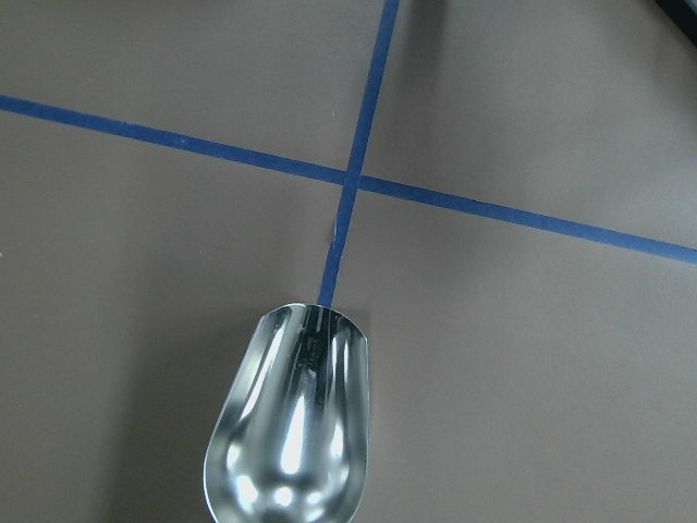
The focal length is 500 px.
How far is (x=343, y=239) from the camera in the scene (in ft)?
1.12

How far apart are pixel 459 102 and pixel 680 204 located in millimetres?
170

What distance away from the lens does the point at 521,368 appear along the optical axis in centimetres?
34.3

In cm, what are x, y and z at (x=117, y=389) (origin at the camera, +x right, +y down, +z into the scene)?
(-15.5, 8.6, 33.5)

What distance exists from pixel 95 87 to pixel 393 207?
0.717 feet

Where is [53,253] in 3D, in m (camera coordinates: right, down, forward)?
(-0.198, -0.004, 0.337)

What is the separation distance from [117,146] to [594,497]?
40.2 cm

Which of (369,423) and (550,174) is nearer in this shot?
(369,423)

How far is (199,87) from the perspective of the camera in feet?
1.13

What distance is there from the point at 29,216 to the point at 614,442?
0.42 meters

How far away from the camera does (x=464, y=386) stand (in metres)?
0.34

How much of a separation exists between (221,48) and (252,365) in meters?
0.21

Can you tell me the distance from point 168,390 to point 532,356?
0.809ft

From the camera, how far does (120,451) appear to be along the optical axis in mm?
333

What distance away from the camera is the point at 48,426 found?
1.091 feet

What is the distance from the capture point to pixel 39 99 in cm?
34.0

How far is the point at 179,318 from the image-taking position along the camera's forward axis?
338 mm

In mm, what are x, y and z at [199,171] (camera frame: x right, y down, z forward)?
(-102, -60, 342)

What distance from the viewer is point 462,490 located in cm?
33.9
